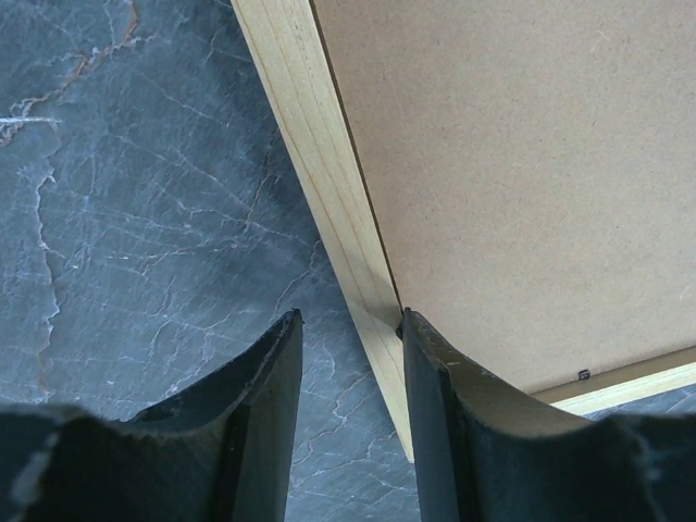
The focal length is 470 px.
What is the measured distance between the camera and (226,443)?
0.06m

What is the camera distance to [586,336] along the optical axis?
17.8 centimetres

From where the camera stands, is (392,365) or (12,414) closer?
(12,414)

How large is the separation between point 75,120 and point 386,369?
0.389 ft

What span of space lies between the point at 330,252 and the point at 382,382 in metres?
0.06

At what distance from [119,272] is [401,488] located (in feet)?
0.59

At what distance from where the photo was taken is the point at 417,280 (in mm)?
151

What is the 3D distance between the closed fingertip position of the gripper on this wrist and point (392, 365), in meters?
0.03

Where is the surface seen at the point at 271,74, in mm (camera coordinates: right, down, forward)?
(-17, -41, 104)

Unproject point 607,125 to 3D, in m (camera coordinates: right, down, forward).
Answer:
(0.072, -0.038, 0.128)

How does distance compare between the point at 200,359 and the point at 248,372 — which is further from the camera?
the point at 200,359

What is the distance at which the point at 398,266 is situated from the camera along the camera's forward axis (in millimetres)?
147

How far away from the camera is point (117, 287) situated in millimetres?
149

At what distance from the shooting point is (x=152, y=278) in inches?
5.84

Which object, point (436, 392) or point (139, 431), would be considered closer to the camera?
point (139, 431)

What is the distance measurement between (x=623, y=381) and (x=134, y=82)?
0.666 feet

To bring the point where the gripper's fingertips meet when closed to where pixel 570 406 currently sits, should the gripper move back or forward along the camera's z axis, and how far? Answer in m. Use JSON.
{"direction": "forward", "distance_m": 0.044}

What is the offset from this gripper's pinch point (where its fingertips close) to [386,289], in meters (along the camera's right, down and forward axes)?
(0.010, -0.010, -0.005)

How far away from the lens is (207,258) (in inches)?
5.77

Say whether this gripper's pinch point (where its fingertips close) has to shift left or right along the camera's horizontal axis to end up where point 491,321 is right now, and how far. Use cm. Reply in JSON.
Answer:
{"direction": "right", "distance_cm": 4.9}

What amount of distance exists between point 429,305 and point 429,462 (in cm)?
7.1

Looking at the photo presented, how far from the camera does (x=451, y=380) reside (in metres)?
0.09

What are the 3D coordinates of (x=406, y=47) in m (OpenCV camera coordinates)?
(0.014, -0.050, 0.110)

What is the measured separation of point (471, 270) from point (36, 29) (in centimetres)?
13.1

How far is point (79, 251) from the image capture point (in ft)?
0.46

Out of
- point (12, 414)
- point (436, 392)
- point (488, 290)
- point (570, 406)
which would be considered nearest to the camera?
point (12, 414)

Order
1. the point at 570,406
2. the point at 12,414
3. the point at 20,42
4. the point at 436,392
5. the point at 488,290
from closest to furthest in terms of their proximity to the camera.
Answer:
the point at 12,414 → the point at 436,392 → the point at 20,42 → the point at 488,290 → the point at 570,406
